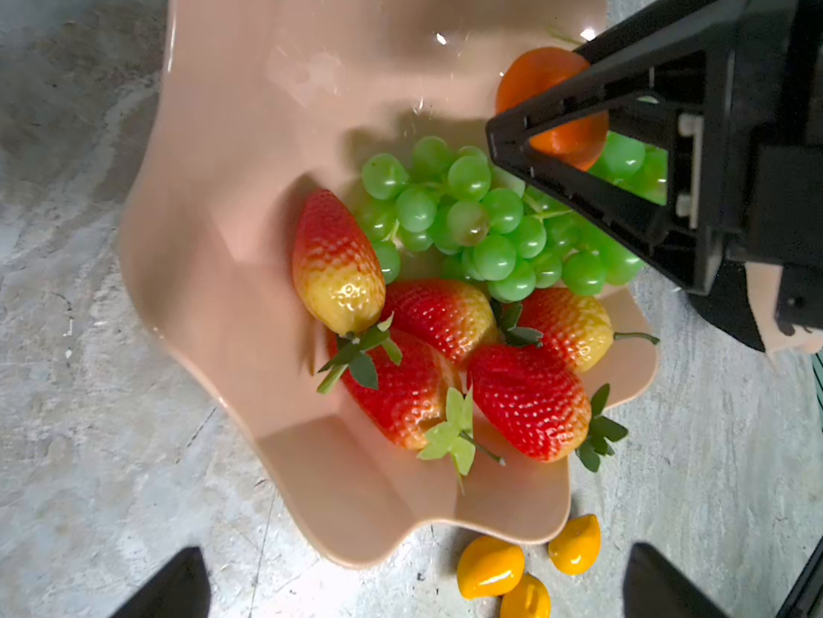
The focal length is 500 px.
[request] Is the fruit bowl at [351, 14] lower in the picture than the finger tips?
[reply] no
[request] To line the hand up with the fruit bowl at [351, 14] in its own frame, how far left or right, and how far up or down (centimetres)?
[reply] left: 2.8, then up: 8.6
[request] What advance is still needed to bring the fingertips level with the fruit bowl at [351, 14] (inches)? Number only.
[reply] 6.8
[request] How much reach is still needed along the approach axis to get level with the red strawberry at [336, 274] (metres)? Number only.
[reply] 0.101
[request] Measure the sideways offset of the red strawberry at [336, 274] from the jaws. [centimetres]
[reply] left: 3.0
